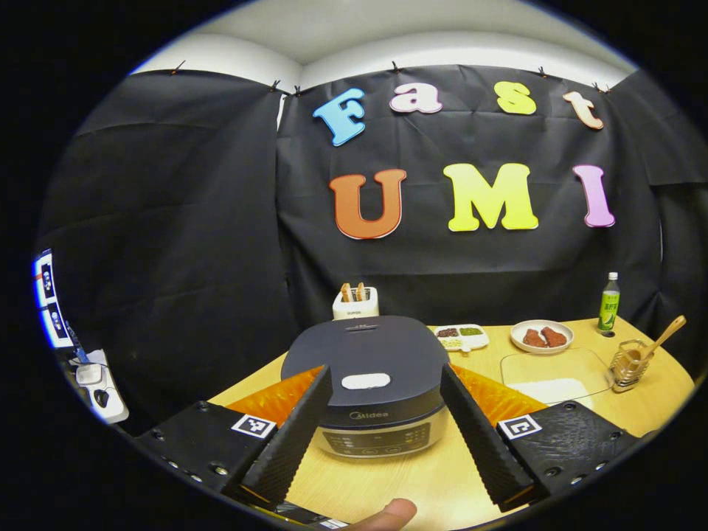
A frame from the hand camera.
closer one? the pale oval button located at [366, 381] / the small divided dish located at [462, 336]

The pale oval button

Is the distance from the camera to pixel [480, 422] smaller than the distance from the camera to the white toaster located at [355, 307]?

Yes

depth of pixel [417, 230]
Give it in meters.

0.852 m

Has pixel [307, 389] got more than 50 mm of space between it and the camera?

Yes

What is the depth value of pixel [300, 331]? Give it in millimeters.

1081 mm

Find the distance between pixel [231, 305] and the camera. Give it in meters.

0.848 m

